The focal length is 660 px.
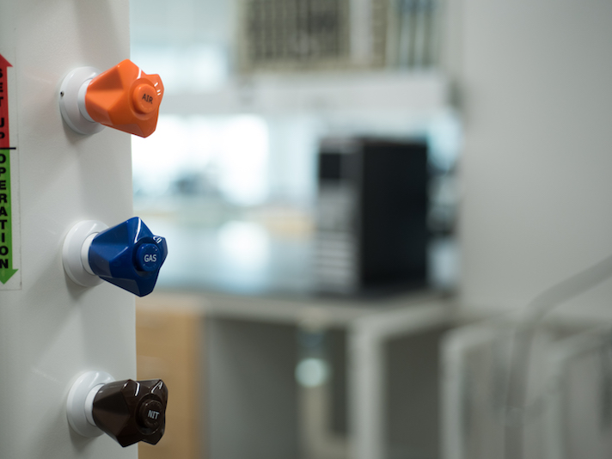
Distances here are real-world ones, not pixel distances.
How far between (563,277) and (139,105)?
163 cm

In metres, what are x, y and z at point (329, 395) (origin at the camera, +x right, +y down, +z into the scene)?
(0.09, 0.63, 2.49)

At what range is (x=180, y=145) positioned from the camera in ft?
14.5

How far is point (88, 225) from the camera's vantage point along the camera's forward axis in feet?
1.23

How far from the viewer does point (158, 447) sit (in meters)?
1.93

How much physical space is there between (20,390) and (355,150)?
1.40 m

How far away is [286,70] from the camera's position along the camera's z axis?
2.05 metres

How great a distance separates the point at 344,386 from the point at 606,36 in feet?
4.90

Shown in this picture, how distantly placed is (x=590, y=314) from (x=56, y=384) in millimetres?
1608

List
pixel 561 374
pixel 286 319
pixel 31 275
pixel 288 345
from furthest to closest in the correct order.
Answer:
pixel 288 345, pixel 286 319, pixel 561 374, pixel 31 275

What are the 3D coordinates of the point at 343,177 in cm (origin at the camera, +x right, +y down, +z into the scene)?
(10, -14, 171)

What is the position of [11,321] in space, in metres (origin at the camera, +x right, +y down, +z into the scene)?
(-0.16, 0.05, 0.35)

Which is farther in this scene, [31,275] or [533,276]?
[533,276]

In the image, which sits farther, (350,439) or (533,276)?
(350,439)

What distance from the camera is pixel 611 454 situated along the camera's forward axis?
5.62ft

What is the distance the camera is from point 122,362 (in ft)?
1.34

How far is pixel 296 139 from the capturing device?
4851mm

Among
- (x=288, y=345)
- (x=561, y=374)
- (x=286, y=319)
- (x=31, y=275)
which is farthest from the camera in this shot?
(x=288, y=345)

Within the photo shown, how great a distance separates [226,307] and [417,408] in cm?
81

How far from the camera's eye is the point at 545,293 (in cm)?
179

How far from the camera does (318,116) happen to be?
230 cm

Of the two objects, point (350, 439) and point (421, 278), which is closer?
point (421, 278)

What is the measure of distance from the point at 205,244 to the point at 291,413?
0.70 m
